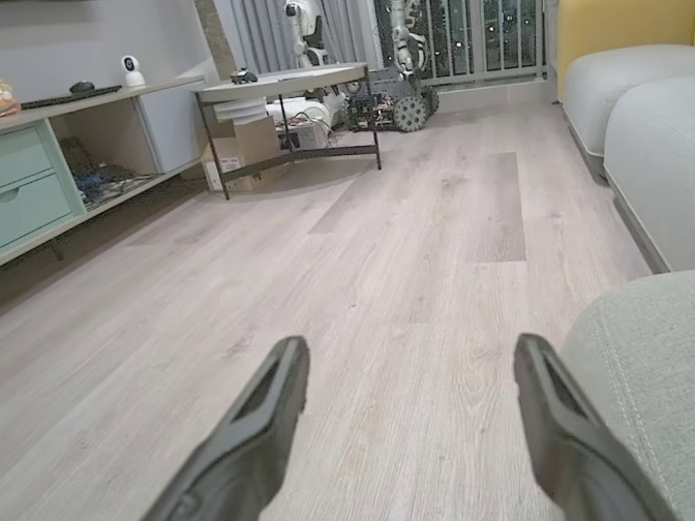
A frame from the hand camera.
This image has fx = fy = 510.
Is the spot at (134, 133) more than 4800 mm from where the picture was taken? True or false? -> False
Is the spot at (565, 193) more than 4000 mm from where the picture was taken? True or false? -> False
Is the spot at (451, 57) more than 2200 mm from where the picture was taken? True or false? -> True
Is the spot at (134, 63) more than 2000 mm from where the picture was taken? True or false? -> True
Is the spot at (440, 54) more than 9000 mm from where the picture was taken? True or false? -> False
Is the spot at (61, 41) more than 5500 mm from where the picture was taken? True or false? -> False
